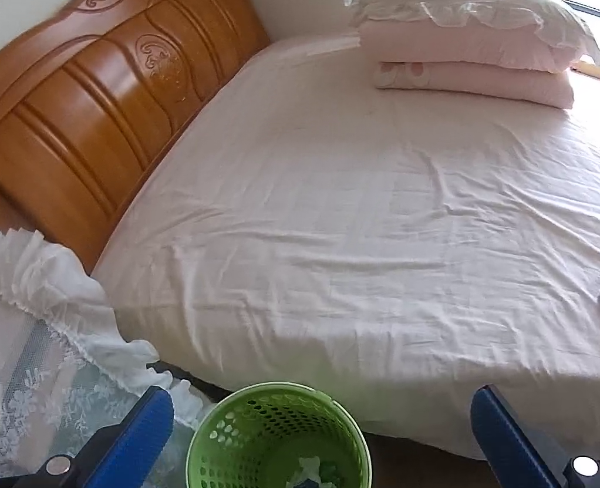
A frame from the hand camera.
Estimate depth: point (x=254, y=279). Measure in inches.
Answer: 26.0
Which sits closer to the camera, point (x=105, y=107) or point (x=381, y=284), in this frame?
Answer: point (x=381, y=284)
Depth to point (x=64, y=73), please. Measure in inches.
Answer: 28.0
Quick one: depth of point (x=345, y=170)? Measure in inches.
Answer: 32.0
